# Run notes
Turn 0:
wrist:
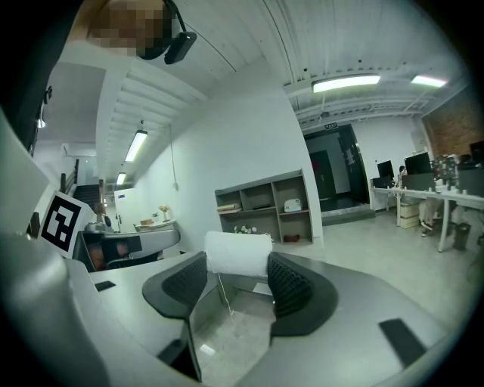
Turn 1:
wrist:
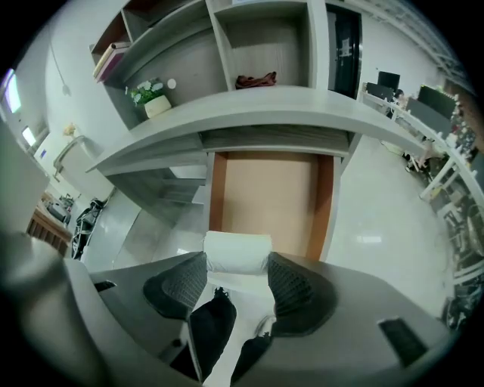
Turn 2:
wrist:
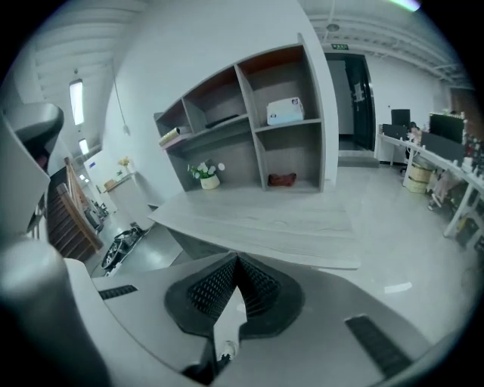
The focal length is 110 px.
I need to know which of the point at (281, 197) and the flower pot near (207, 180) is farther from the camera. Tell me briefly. That's the flower pot near (207, 180).
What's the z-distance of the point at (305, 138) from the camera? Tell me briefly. I'd say 0.43 meters.
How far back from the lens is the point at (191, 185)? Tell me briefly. I'd say 0.84 meters.
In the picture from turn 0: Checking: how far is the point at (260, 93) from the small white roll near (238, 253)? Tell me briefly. About 1.46 meters apart.
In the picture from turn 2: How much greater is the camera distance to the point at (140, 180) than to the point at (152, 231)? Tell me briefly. Roughly 0.23 meters farther from the camera.
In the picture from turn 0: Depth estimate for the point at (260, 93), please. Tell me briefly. It's about 0.98 meters away.
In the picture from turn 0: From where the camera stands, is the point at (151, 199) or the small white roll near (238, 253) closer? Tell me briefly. The small white roll near (238, 253) is in front.
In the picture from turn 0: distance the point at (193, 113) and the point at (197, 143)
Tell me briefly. Just about 0.58 meters.
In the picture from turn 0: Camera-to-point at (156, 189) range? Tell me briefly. The camera is 2.20 meters from the point at (156, 189).
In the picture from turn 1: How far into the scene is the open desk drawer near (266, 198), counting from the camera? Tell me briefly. Around 0.21 meters.
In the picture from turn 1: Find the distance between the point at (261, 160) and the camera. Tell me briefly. Depth: 0.21 meters.
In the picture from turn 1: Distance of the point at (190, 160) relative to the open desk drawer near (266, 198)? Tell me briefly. Somewhere around 0.15 meters.
